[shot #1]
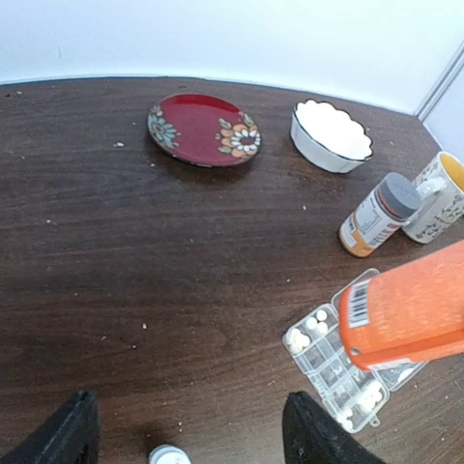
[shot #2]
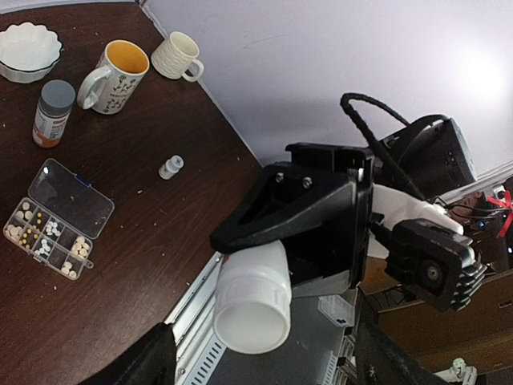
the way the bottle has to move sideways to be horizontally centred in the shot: right.
